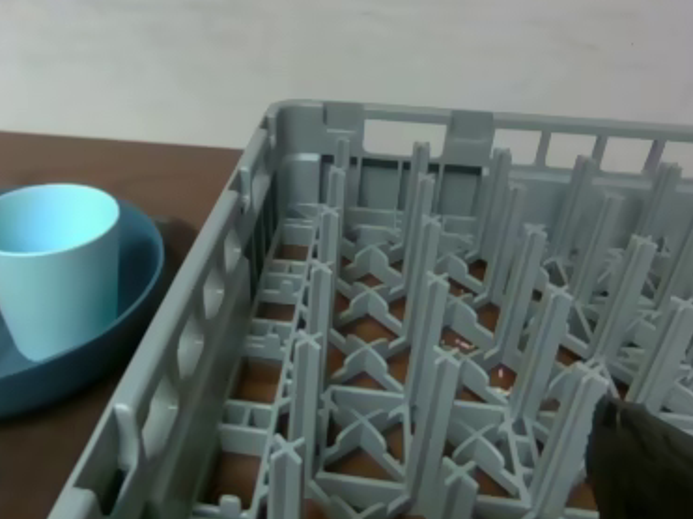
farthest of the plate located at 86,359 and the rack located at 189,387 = the plate
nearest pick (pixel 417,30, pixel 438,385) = pixel 438,385
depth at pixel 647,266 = 12.7 inches
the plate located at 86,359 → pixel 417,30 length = 16.3 inches
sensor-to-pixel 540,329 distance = 11.5 inches
